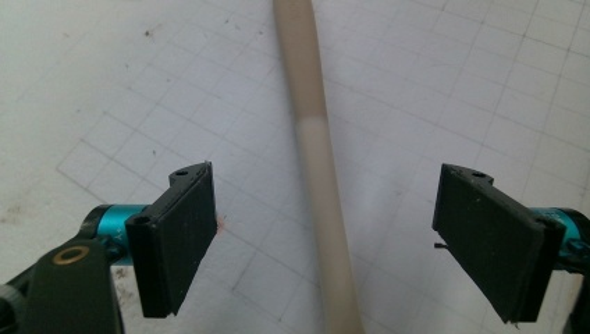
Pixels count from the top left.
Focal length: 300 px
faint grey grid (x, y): x=139, y=98
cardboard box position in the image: not in view
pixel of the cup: not visible
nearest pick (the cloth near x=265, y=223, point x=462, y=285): no cloth in this image
